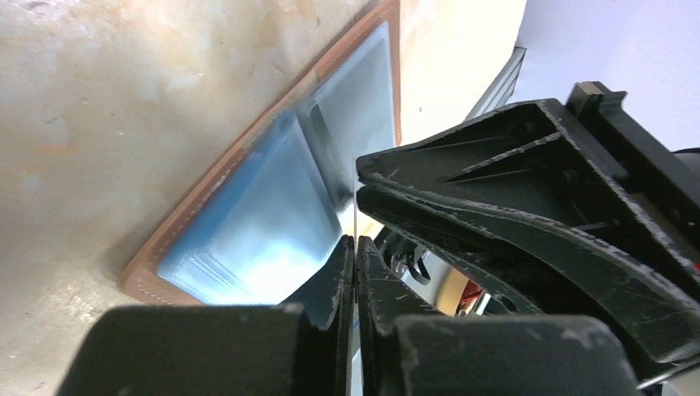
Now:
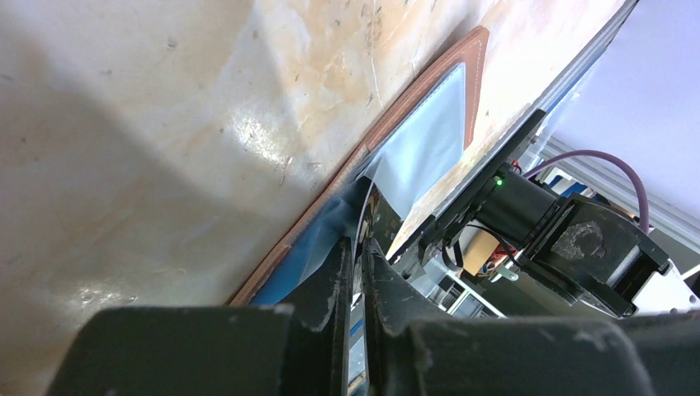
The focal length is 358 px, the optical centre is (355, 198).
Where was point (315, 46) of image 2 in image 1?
out of view
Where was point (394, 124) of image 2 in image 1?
[340, 55]
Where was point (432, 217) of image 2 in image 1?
[389, 230]
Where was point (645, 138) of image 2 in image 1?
hidden
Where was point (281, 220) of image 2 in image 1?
[252, 121]
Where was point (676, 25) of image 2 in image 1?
[553, 72]
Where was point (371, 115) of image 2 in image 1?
[320, 41]
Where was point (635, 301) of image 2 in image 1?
hidden
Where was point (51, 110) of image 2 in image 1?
out of view
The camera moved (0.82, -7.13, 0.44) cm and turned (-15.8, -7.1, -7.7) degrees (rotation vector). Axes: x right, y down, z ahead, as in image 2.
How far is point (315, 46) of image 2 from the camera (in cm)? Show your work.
Match in image 1: out of view, so can't triangulate
Depth ≈ 7.6 cm
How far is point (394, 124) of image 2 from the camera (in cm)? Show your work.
Match in image 1: (340, 55)
Lens distortion: small
Without the rotation = (340, 55) rotated by (15.8, 7.1, 7.7) degrees = (416, -76)
Shift in y = -76 - 124 = -200 px
Pixels from centre = -76 - 198 = -274 px
Depth = (focal length * move down - pixels from centre * move ahead) / shift = (358 * (-7.13) - (-274) * 0.44) / (-200) = (-2552.54 - (-120.56)) / (-200) = -2431.98 / (-200) = 12.2 cm
